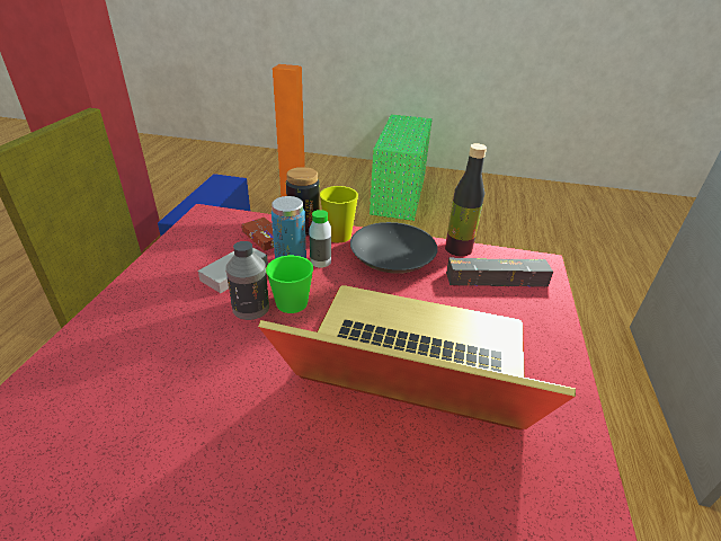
For the log: distance between the cup at (x=290, y=292) and the box at (x=498, y=272)? Just about 39.9 centimetres.
I'd like the distance from the camera to the bottle at (x=247, y=283). Maybe 75.2 centimetres.
Tell me the distance between the camera and the cup at (x=290, y=292). Depth: 77.8 centimetres.
Under 130 centimetres from the camera, the box at (x=498, y=272)? Reply YES or NO. YES
please estimate depth for point (x=274, y=231) 87.1 centimetres from the camera.
What's the distance to point (x=184, y=407) from the camera position? 64.7 centimetres, roughly.
Report the point-to-point distance between the bottle at (x=247, y=283) and the laptop at (x=419, y=372). 35.9 centimetres or so.
